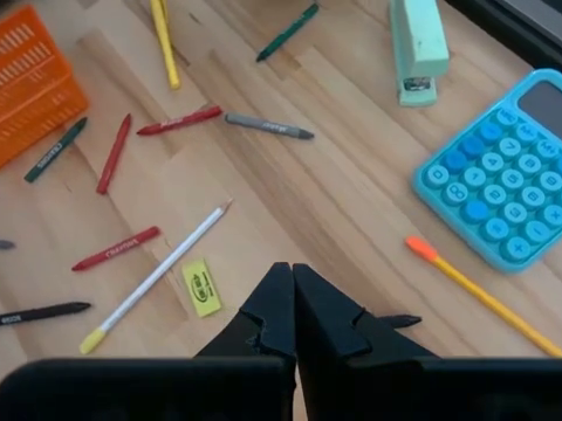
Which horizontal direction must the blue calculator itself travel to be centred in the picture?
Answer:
left
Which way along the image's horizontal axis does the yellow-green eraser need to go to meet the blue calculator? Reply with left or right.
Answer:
right
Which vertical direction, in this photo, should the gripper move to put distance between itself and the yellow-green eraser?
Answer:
up
